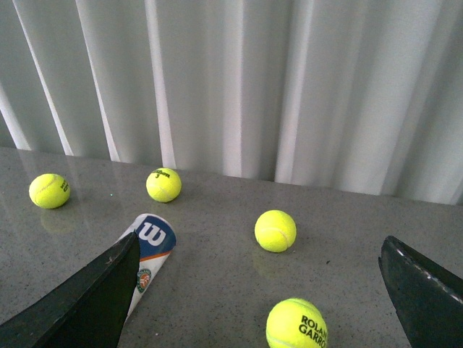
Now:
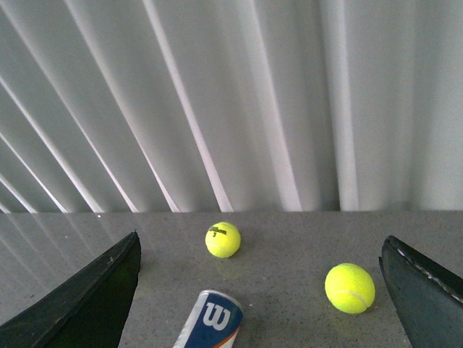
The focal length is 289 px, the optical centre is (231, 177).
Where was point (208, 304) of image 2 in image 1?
[145, 224]
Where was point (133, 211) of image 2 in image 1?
[67, 154]
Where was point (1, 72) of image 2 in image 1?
out of view
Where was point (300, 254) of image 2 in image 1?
[234, 208]
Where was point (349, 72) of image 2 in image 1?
[308, 49]
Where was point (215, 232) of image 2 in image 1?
[159, 174]
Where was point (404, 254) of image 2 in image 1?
on the gripper
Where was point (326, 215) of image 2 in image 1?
[262, 183]
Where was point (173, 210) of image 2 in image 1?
[113, 159]
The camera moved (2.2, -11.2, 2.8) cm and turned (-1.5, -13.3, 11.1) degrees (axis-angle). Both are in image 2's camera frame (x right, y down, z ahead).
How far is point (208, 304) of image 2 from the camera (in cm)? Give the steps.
In image 1: (145, 224)
Lens distortion: small
Corrected for the turn = (145, 224) rotated by (1.5, 13.3, -11.1) degrees = (224, 223)
Parallax in y = 223 - 304 = -81 px
Pixels from centre = 223 - 177 = 46 px
Depth = (focal length * move down - pixels from centre * move ahead) / parallax = (289 * (-11.2) - 46 * 2.8) / (-81) = (-3236.8 - 128.8) / (-81) = -3365.6 / (-81) = 41.6 cm
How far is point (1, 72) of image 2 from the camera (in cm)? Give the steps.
In image 1: out of view, so can't triangulate
Depth by eye ~ 61.0 cm
